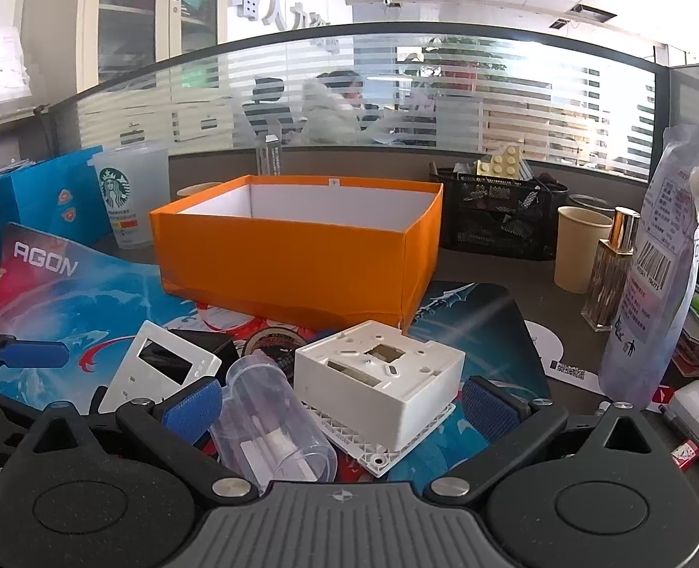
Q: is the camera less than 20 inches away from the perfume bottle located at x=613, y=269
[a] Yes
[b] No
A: a
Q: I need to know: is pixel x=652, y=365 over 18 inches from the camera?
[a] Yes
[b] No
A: b
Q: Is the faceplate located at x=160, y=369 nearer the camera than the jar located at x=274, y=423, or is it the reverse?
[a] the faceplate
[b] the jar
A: b
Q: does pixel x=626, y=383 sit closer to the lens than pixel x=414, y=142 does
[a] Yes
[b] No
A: a
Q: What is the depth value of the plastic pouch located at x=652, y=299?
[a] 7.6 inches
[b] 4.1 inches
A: a
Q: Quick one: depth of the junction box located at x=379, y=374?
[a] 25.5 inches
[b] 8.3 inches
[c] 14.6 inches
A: b
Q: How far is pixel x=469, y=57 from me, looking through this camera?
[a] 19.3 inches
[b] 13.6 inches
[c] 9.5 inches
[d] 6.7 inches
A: a
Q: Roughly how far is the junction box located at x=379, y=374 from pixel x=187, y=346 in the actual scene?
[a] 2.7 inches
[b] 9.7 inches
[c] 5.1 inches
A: c
